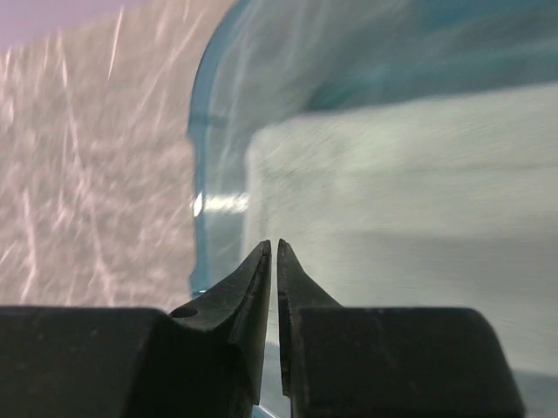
What's the camera depth reading for the spot at x=369, y=73? Roughly is fine.
=> Approximately 235 millimetres.
Give me the depth of the spot at x=57, y=239. Roughly is fine.
=> The depth is 374 millimetres.
For this image, determine the depth of the spot at x=80, y=123. Roughly is fine.
=> I'd say 352 millimetres.
